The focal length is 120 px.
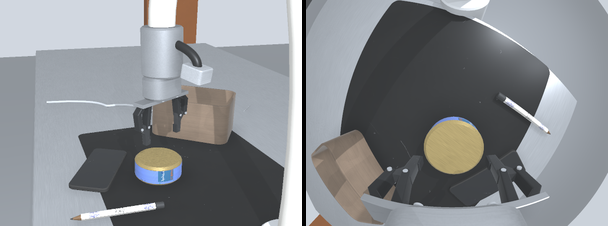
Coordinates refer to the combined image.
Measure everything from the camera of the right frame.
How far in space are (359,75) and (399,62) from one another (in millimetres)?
91

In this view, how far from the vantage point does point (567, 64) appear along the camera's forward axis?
83.8 cm

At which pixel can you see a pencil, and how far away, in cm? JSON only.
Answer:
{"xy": [522, 112], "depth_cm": 18.4}

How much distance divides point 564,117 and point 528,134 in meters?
0.105

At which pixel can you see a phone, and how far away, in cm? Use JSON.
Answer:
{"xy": [482, 181], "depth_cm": 20.1}

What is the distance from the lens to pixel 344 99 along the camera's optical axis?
18.3 centimetres

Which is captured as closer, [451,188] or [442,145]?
[442,145]

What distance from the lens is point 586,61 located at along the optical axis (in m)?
0.828

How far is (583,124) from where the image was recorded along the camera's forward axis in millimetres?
934

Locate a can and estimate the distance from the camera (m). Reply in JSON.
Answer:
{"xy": [453, 145], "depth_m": 0.162}

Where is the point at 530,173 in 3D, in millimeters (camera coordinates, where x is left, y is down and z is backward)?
(-160, 133, -214)

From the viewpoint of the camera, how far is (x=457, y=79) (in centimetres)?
18.4

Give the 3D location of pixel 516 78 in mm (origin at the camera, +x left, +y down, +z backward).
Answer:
(-99, -58, -186)

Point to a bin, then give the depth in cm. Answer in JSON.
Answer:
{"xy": [353, 169], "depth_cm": 13.5}

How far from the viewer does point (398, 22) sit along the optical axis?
0.166 m

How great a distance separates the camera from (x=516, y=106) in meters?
0.182

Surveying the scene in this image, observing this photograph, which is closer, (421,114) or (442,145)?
(442,145)

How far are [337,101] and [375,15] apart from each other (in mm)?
202

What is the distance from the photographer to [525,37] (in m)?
0.805

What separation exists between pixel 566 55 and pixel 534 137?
4.320 ft

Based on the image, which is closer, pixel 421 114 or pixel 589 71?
pixel 421 114
